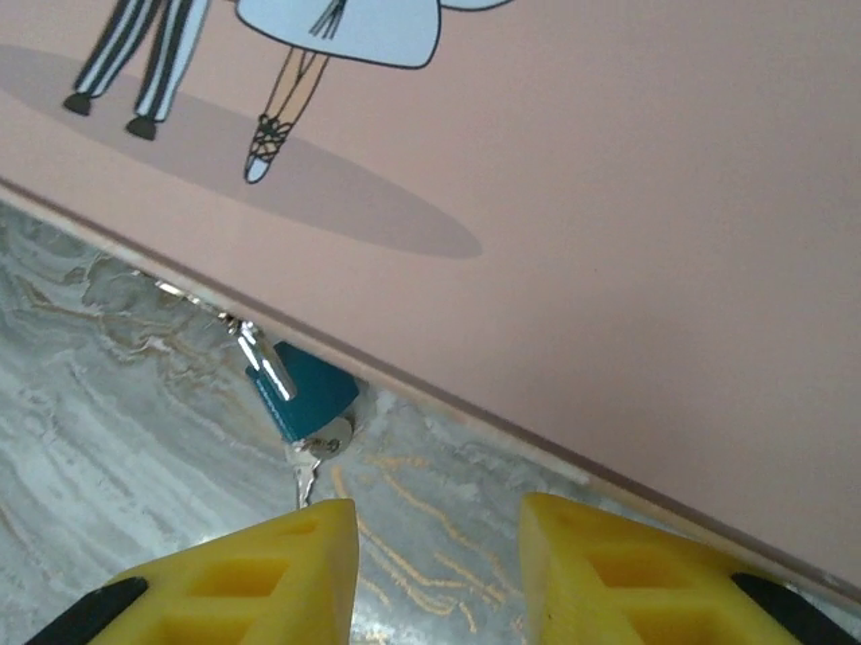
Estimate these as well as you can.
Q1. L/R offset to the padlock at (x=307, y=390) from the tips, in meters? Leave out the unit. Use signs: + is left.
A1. 0.036

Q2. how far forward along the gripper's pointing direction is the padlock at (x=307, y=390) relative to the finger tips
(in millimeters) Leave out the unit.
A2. 56

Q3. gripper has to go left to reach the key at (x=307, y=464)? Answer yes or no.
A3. yes

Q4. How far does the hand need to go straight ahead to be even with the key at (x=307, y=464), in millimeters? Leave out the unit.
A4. 58

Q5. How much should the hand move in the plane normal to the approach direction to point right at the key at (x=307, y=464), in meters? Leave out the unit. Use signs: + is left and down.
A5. (0.040, 0.038)

